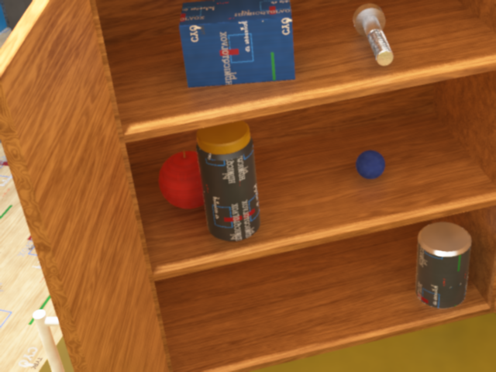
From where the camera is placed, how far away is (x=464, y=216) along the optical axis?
3.902 feet

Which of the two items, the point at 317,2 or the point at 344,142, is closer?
the point at 317,2

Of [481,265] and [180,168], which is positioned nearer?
[180,168]

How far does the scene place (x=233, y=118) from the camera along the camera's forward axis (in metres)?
0.882

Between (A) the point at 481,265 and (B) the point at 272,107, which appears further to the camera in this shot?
(A) the point at 481,265

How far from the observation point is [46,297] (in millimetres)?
2555

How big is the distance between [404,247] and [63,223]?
740mm

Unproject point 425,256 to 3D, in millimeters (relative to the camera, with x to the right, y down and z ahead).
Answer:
(250, 99, 1127)

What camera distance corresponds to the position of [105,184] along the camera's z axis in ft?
2.627

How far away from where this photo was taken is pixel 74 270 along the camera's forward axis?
0.695 meters

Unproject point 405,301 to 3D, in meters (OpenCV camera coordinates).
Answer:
(0.234, 0.172, 1.191)

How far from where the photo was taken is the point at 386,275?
123.9cm

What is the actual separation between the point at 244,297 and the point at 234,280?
4.4cm

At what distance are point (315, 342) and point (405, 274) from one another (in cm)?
19.6

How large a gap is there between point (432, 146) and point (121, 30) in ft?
1.532

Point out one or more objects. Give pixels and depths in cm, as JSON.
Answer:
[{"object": "bolt", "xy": [371, 29], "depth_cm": 95.5}, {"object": "box", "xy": [237, 42], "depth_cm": 89.9}]

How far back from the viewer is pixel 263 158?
116.5cm

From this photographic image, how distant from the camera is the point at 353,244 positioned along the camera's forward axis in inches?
51.35
